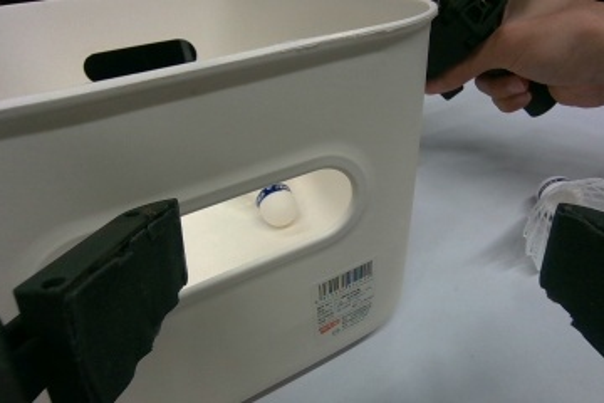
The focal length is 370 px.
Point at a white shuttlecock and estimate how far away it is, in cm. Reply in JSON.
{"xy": [275, 202], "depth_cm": 26.0}
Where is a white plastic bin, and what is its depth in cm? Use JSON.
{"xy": [291, 108], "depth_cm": 10.1}
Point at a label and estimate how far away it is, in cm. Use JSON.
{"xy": [343, 293], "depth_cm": 15.4}
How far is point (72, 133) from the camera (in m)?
0.078
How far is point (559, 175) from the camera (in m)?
0.293
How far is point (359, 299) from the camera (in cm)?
16.3
